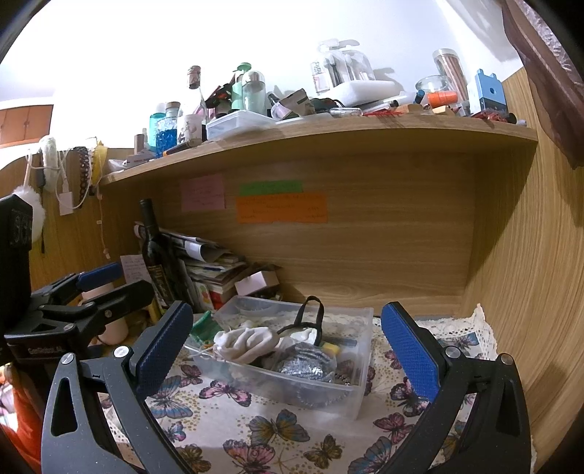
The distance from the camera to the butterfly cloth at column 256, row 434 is 20.1 cm.
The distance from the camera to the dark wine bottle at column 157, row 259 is 39.0 cm.
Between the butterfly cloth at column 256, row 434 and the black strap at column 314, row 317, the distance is 21.6 cm.
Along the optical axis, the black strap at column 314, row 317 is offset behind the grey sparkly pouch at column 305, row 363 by 11.2 cm.
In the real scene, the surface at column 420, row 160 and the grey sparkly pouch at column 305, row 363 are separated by 39.3 cm, point to point.
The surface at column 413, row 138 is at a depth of 21.9 cm.
